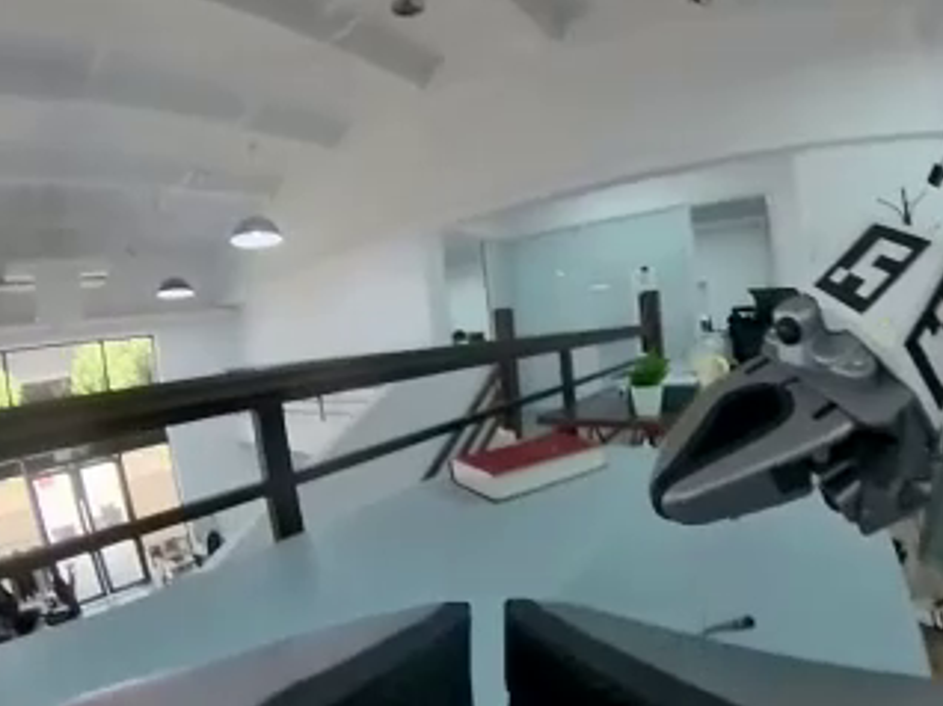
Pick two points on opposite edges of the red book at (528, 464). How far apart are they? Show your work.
Actual size: about 29.7 cm
Edges: (460, 484), (597, 445)
Size in the image = sqrt((597 - 460)^2 + (484 - 445)^2) = 142 px
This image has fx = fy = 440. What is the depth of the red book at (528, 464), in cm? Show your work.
Distance = focal length * actual size / size in the image = 440 * 29.7 / 142 = 92.0 cm
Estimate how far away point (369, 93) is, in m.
4.317
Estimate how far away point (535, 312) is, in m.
5.921
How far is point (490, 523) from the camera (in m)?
0.703
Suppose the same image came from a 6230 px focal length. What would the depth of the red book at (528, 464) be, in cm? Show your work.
Distance = focal length * actual size / size in the image = 6230 * 29.7 / 142 = 1303.0 cm
